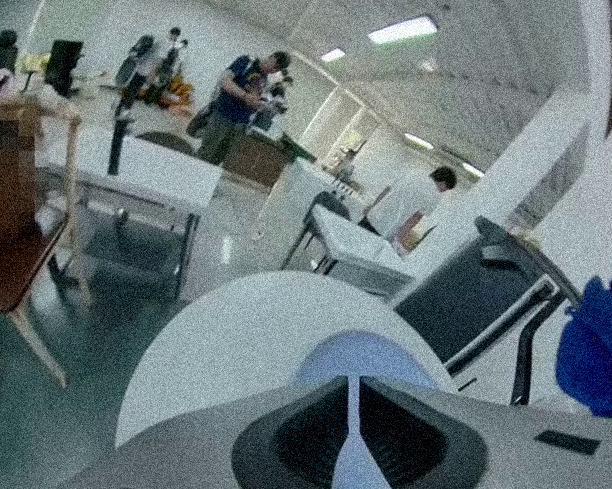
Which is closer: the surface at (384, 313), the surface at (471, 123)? The surface at (384, 313)
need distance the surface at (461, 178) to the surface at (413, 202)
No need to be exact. 352 cm
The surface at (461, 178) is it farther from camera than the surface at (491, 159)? Yes
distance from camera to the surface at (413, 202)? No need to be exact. 164 cm
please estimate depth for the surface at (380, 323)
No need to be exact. 33 cm
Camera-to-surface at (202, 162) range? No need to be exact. 93 cm
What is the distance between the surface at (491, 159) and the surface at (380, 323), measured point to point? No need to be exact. 428 cm
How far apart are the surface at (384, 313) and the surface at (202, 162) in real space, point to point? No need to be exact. 101 cm
